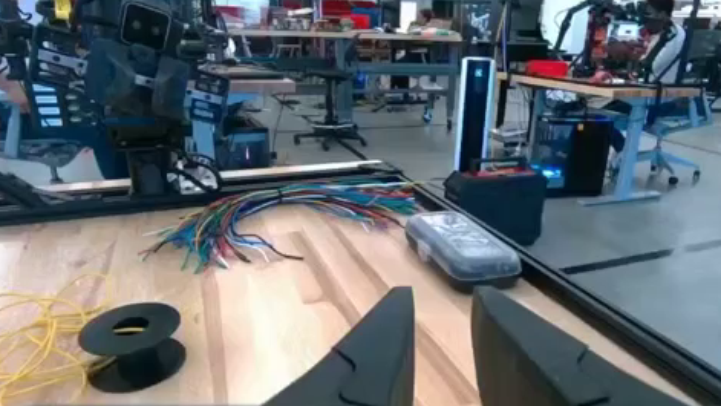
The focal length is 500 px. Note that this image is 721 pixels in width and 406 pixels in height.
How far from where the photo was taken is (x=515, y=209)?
7.887ft

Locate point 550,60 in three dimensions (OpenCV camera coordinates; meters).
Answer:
(1.464, -1.093, 3.764)

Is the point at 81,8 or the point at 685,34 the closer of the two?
the point at 81,8

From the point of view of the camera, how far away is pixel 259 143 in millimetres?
2951

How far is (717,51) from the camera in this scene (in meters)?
3.112

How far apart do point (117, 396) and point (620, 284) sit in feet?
7.344

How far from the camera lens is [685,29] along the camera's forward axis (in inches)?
116.60

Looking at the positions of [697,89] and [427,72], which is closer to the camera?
[697,89]

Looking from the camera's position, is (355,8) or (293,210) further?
(355,8)

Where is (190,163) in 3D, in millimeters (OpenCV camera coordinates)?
(-242, -56, 738)

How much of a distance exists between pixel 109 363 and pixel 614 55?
3624 millimetres

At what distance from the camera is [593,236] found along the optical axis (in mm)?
2645

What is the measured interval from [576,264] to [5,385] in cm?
235.1

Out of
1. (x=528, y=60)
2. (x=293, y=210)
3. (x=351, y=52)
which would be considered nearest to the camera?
(x=293, y=210)

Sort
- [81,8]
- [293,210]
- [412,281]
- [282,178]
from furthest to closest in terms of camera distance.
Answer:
[282,178]
[293,210]
[81,8]
[412,281]

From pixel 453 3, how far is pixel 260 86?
9.980 feet

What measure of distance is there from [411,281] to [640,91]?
2.935m

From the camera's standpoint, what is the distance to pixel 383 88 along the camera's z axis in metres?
5.486

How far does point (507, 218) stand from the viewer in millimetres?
2400

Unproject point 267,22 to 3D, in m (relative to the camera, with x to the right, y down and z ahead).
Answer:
(-0.791, -1.551, 4.428)

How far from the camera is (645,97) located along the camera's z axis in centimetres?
290.3

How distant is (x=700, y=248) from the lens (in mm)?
2477

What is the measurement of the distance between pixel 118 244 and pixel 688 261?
8.553 ft
